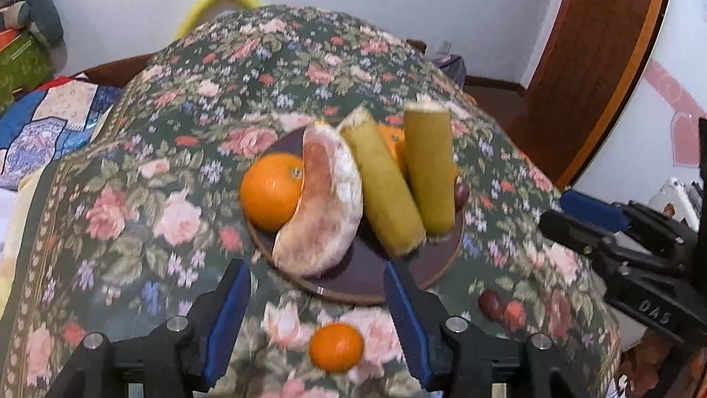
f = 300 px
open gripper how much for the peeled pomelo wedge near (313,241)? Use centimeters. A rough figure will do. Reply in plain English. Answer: The span of the peeled pomelo wedge near (313,241) from edge to edge is 4 cm.
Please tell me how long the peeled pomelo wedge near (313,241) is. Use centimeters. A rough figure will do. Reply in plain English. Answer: At full length, the peeled pomelo wedge near (313,241) measures close to 9 cm.
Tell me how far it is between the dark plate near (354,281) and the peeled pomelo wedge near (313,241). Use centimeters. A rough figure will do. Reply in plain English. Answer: Measured in 3D, the distance from the dark plate near (354,281) to the peeled pomelo wedge near (313,241) is 5 cm.
